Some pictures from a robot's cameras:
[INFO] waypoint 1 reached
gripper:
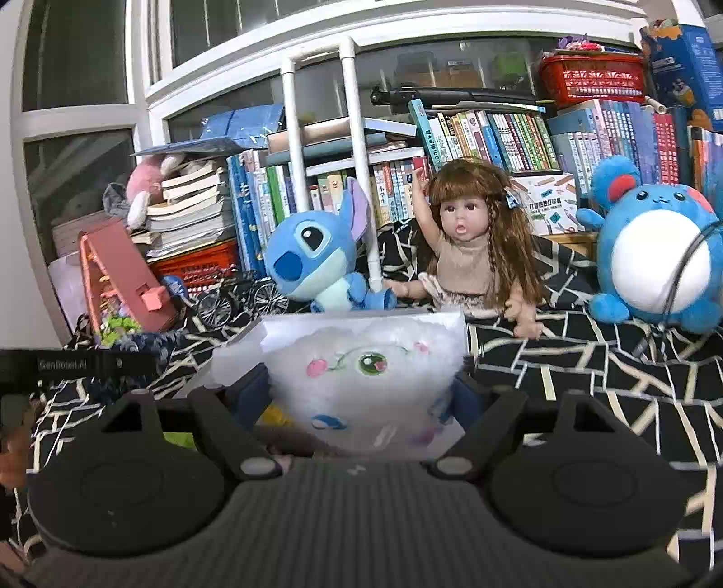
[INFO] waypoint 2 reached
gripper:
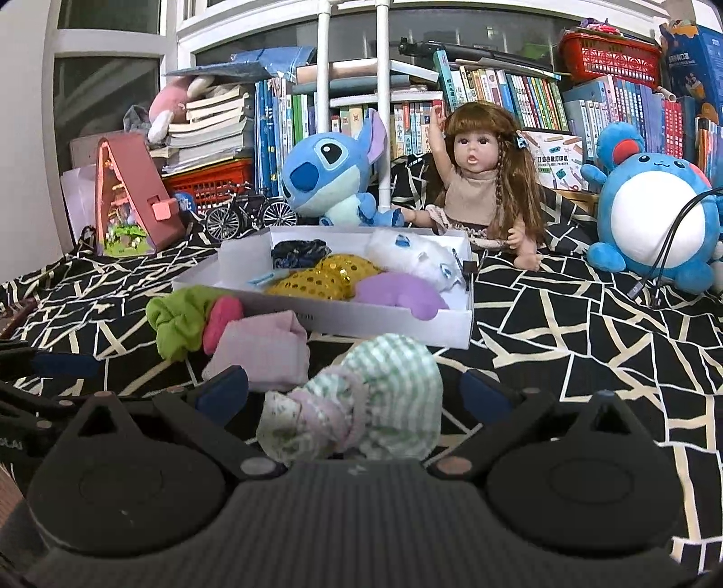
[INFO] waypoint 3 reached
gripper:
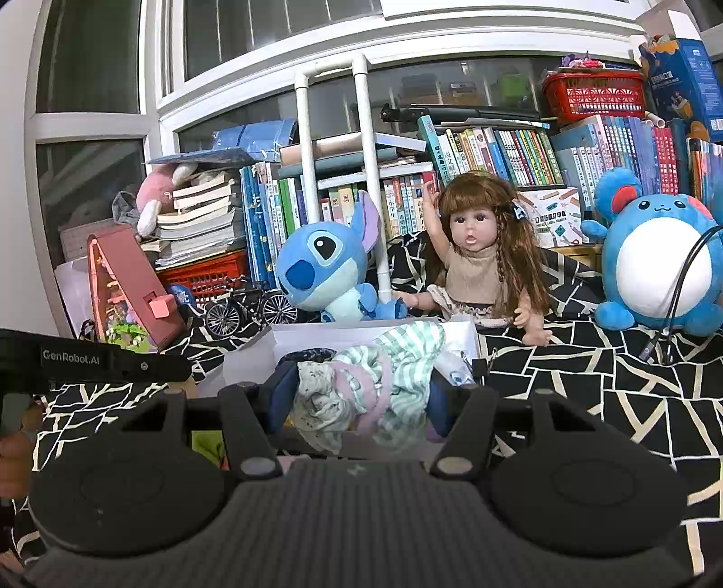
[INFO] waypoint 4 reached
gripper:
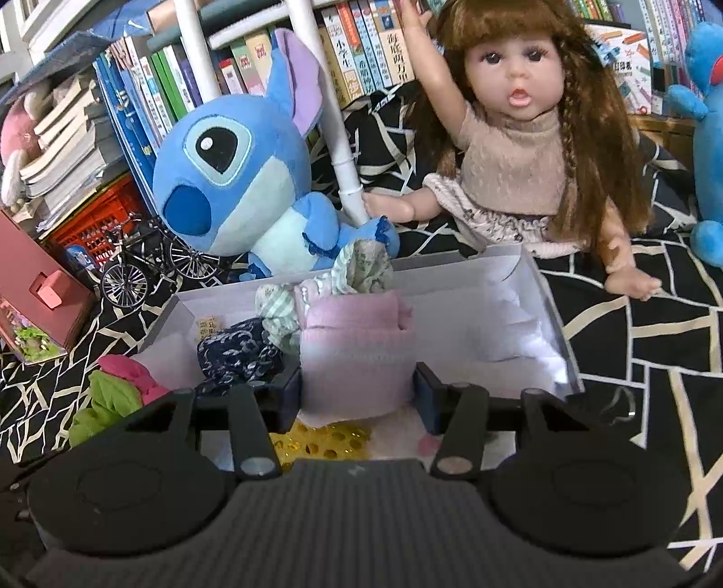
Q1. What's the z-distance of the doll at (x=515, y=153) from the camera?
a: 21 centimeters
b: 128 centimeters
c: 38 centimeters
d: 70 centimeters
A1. a

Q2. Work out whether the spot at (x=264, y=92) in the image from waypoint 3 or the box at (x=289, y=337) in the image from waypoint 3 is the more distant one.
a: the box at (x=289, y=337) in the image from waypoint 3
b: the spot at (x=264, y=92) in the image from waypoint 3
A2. b

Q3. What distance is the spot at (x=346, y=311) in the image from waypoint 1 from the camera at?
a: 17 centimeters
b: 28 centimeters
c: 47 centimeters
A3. c

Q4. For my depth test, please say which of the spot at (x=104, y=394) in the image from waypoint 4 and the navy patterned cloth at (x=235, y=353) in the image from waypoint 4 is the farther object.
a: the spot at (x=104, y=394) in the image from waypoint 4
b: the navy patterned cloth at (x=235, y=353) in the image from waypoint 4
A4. b

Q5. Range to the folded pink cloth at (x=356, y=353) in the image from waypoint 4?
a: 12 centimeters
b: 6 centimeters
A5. a

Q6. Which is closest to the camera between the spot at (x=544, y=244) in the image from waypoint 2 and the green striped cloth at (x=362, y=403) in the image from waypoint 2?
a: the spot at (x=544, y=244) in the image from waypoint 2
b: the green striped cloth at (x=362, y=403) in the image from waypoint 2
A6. b

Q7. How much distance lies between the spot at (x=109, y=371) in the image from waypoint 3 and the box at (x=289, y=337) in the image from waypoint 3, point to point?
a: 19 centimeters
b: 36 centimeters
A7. b

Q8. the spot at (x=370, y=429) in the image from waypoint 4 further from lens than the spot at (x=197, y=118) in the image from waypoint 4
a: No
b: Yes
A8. a

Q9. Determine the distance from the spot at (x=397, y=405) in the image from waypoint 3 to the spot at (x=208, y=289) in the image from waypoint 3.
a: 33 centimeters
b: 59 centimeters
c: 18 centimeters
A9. b

